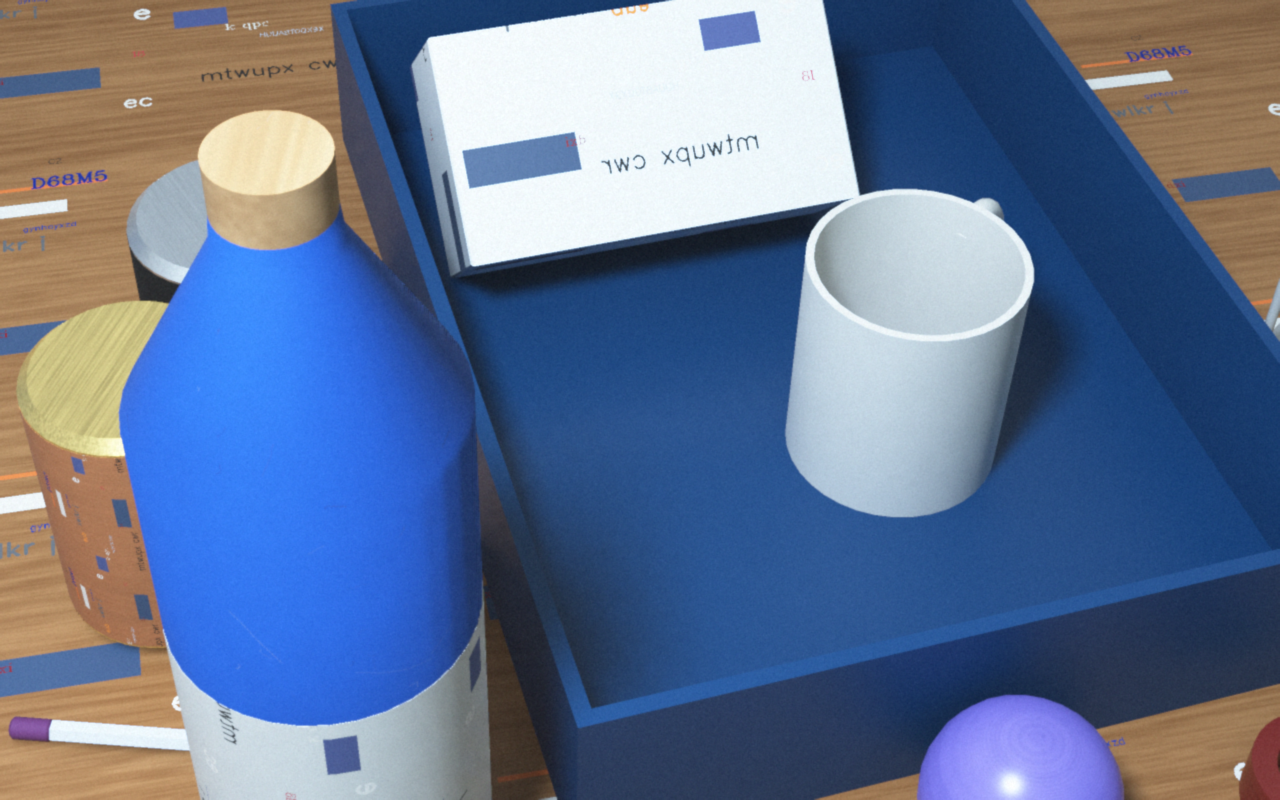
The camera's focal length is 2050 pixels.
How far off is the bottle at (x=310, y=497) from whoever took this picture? 479 millimeters
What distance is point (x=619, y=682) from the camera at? 737 millimeters
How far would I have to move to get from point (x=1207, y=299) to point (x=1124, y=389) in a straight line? 63 millimeters
